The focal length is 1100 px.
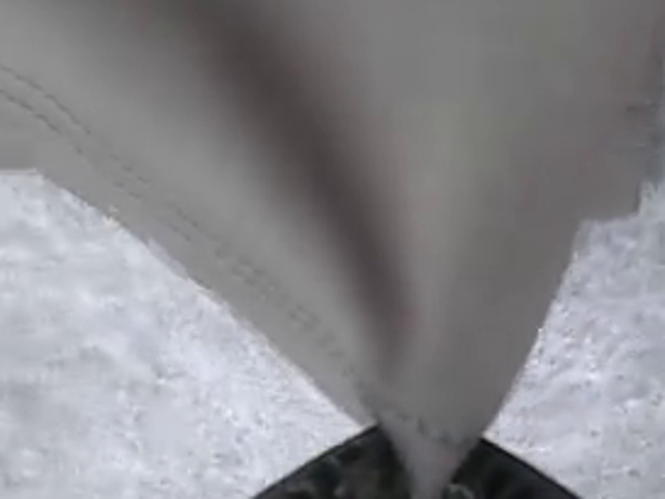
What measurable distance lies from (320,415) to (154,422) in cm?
3.5

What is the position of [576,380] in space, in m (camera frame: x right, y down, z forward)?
(0.045, 0.024, 0.200)

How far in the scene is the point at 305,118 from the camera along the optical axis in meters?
0.154

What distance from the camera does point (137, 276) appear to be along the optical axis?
20.6 centimetres

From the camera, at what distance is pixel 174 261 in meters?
0.201

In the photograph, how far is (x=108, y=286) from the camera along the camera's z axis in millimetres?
209

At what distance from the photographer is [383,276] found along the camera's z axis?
0.499ft

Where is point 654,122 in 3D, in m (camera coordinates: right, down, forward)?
(0.049, -0.020, 0.166)

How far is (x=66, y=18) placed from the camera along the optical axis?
156mm

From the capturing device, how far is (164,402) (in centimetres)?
22.5

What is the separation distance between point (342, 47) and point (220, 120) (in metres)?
0.019

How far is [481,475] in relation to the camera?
0.124m

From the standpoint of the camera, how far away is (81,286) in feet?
0.690

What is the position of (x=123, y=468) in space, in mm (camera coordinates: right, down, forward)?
(-44, 46, 238)

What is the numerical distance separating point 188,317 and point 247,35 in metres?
0.071
